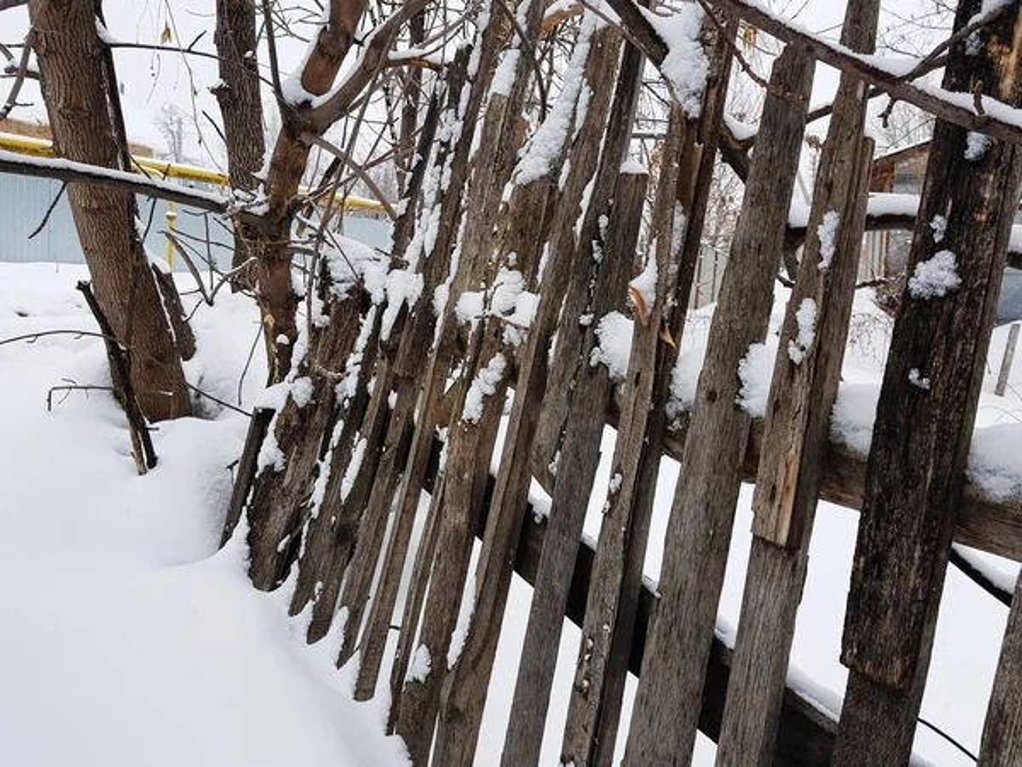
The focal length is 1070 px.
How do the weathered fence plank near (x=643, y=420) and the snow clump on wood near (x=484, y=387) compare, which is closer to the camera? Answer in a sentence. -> The weathered fence plank is in front.
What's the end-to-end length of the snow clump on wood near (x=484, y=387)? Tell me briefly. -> 0.14 m or so.
